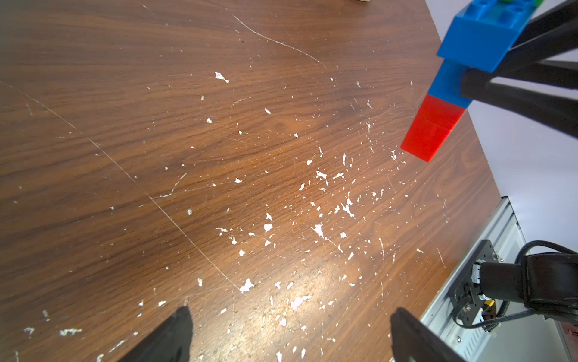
In this image, is the blue brick at (486, 28) less than 20 cm from the tips of the fingers? Return a boolean.
true

